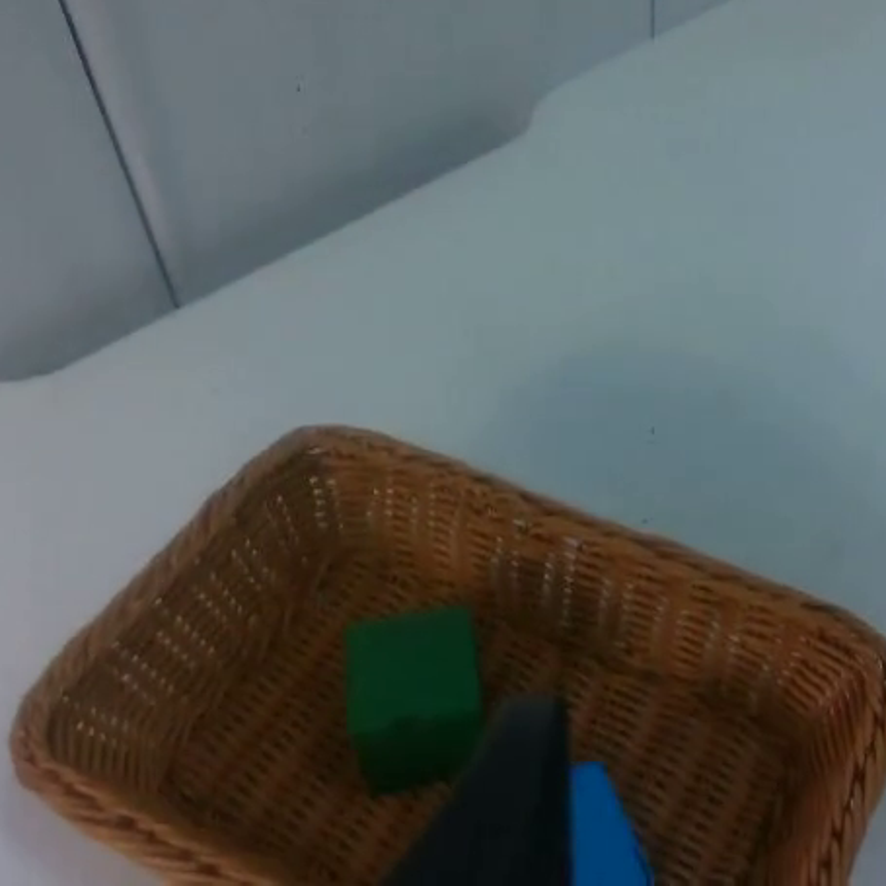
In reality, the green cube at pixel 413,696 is 5.0 centimeters wide.
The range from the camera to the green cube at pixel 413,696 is 44.3 centimeters.
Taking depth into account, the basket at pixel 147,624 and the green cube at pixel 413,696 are 11.8 centimeters apart.
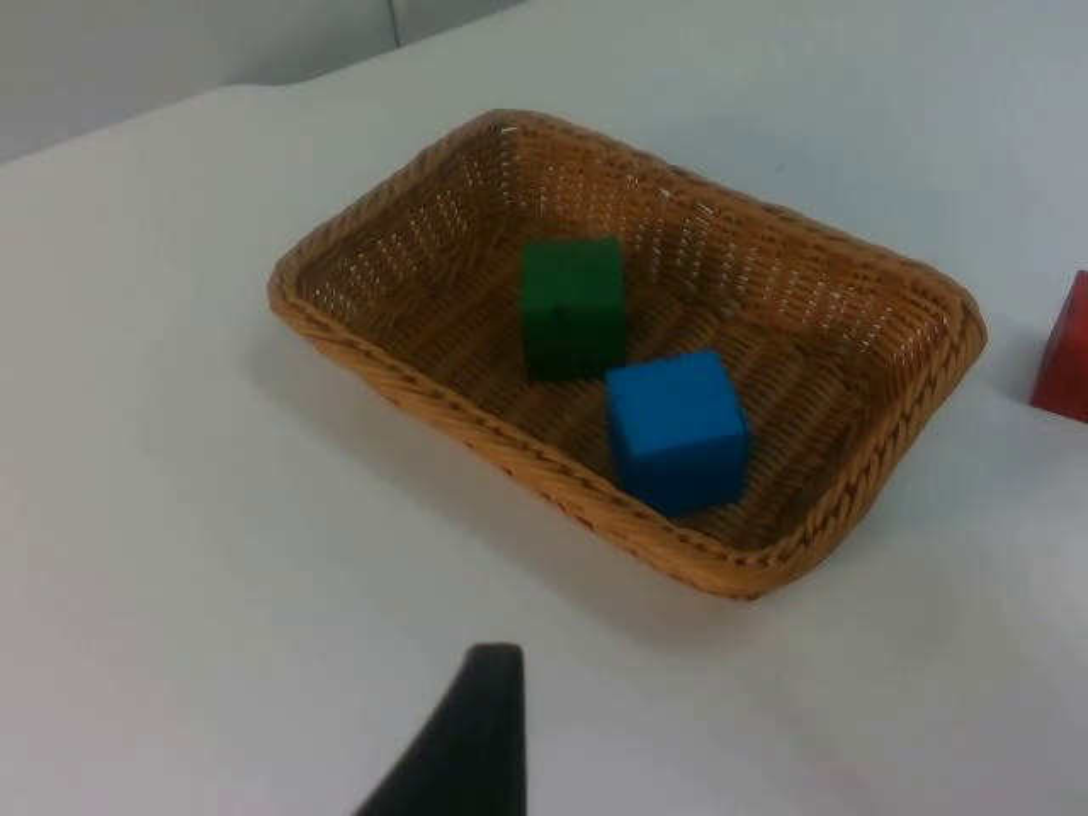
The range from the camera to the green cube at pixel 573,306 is 48.1 centimeters.
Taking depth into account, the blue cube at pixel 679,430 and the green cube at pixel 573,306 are 8.8 centimeters apart.
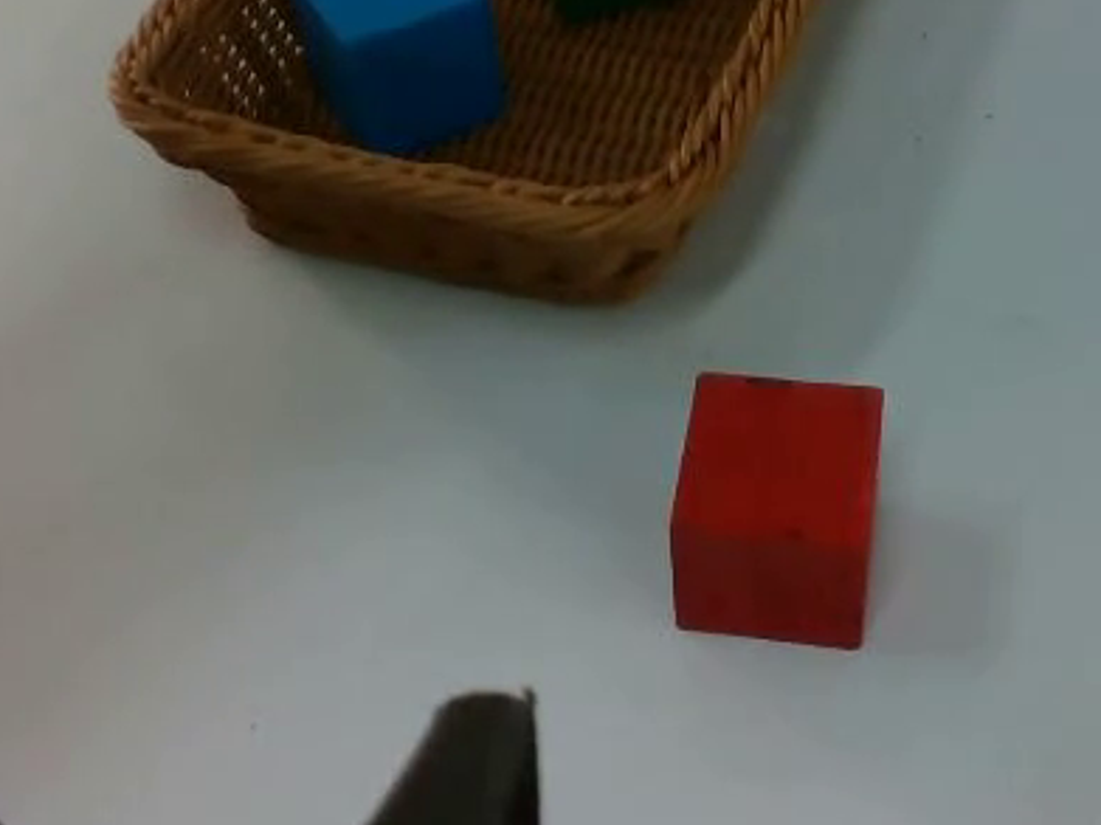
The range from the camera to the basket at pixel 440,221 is 50.3 centimeters.
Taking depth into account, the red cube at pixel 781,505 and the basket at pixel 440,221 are 14.4 centimeters apart.
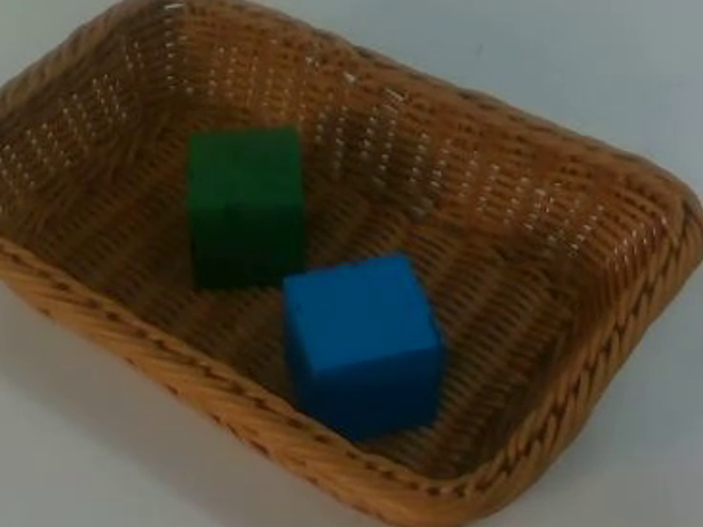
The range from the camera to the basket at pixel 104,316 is 44.5 centimeters.
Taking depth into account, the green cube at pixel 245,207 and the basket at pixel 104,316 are 8.0 centimeters apart.
